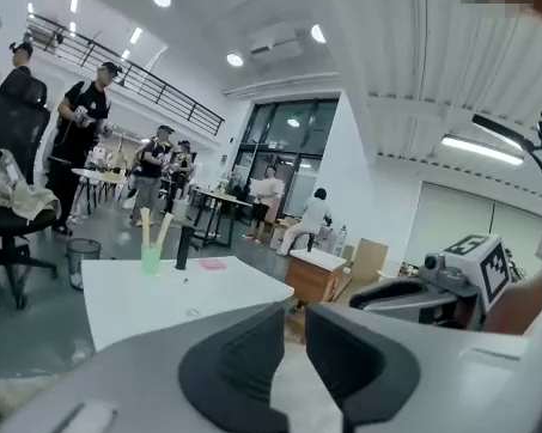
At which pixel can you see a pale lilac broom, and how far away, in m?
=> There isn't a pale lilac broom in this view.
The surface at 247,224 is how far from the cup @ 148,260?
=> 4.94 m
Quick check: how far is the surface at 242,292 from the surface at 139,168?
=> 2.50 m
